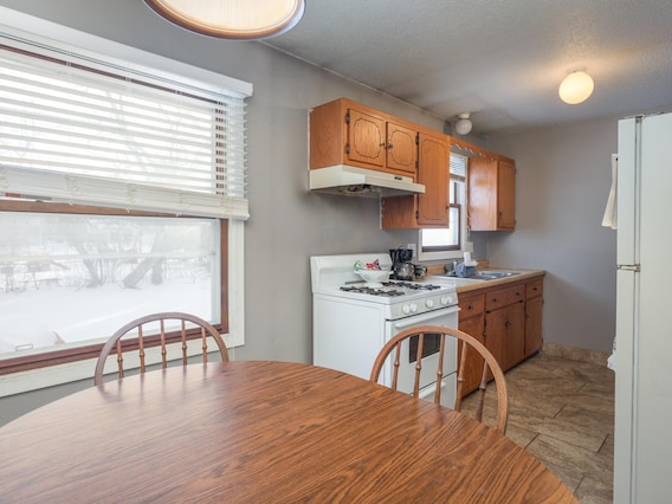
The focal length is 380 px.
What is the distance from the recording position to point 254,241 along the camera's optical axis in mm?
2259

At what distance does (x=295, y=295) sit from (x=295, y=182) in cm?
73

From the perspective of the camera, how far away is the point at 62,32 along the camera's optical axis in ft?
5.01

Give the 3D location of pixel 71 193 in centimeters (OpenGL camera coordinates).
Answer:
(-110, 24, -157)

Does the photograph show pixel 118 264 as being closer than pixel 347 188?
Yes

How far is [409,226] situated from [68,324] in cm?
227

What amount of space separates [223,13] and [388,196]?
2.25 m

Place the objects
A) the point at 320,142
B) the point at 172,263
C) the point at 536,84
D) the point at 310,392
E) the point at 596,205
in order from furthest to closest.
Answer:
the point at 596,205 > the point at 536,84 > the point at 320,142 > the point at 172,263 > the point at 310,392

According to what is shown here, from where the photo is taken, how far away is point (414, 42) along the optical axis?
2284mm

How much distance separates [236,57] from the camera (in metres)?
2.15

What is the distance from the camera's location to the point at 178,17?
2.95 ft

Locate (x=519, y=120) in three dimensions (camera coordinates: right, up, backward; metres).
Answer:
(1.87, 1.34, -3.86)

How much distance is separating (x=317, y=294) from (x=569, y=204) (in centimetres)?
307

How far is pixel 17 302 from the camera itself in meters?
1.52

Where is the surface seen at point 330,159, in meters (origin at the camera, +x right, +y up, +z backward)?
(-0.03, 0.59, -2.41)

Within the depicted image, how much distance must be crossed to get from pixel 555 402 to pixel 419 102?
268cm

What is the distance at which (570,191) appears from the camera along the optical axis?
398cm

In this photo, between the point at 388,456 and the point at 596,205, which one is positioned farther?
the point at 596,205

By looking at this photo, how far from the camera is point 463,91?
3084mm

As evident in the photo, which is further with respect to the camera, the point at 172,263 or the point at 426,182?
the point at 426,182

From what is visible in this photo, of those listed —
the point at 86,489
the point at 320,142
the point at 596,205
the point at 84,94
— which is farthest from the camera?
the point at 596,205

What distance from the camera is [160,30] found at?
1850 millimetres

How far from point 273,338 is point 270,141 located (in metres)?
1.22
